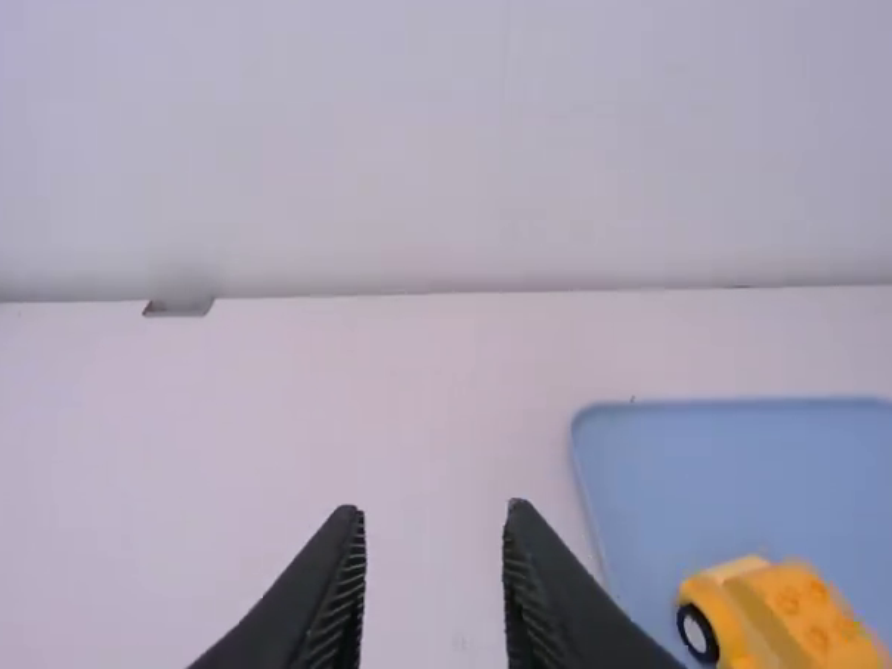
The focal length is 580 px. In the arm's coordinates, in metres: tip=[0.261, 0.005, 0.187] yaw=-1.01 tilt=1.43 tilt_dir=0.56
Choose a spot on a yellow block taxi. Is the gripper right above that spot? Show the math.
Yellow block taxi: at (790, 616)
Where the gripper would land: below the picture
Gap right in the picture ≈ 0.155 m
Gap up in the picture ≈ 0.078 m
Picture right, in the arm's axes = (cos(yaw), sin(yaw)) = (cos(-1.01), sin(-1.01)) = (0.532, -0.847)
Picture up, in the arm's axes = (-sin(yaw), cos(yaw)) = (0.847, 0.532)
Move = gap right × picture right + gap up × picture up = 0.155 × (0.532, -0.847) + 0.078 × (0.847, 0.532) = (0.149, -0.090) m
Target = tip + move = (0.261, 0.005) + (0.149, -0.090) = (0.410, -0.085) m
Distance to move = √(0.149² + (-0.090)²) = 0.174 m
Lined up (within 0.02 m)? 0.174 ≥ 0.02, so no
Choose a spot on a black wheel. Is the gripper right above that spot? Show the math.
Black wheel: at (697, 632)
Where the gripper would land: below the picture
Gap right in the picture ≈ 0.131 m
Gap up in the picture ≈ 0.094 m
Picture right, in the arm's axes = (cos(yaw), sin(yaw)) = (cos(-1.01), sin(-1.01)) = (0.532, -0.847)
Picture up, in the arm's axes = (-sin(yaw), cos(yaw)) = (0.847, 0.532)
Move = gap right × picture right + gap up × picture up = 0.131 × (0.532, -0.847) + 0.094 × (0.847, 0.532) = (0.149, -0.061) m
Target = tip + move = (0.261, 0.005) + (0.149, -0.061) = (0.410, -0.056) m
Distance to move = √(0.149² + (-0.061)²) = 0.161 m
Lined up (within 0.02 m)? 0.161 ≥ 0.02, so no
